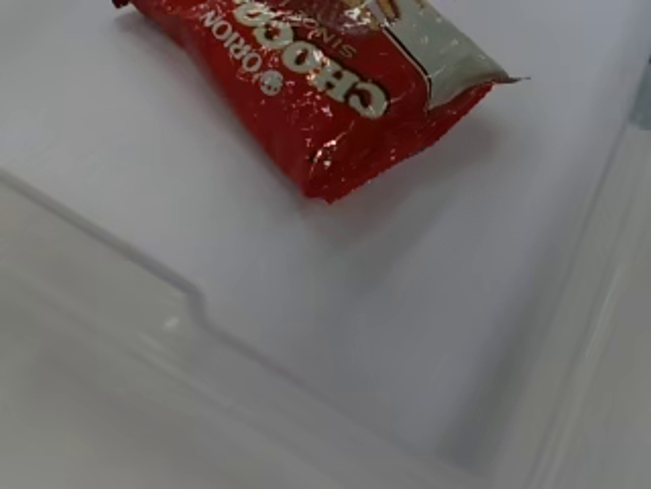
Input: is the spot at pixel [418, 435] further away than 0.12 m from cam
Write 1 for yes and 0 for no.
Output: 1
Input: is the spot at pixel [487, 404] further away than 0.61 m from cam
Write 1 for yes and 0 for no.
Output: 0
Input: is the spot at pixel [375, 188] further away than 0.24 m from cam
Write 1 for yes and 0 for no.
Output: 1
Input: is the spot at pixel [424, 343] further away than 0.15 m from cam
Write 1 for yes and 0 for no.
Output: 1
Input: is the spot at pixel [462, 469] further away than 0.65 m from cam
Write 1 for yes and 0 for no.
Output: 0
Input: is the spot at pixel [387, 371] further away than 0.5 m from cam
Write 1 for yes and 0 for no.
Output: 0
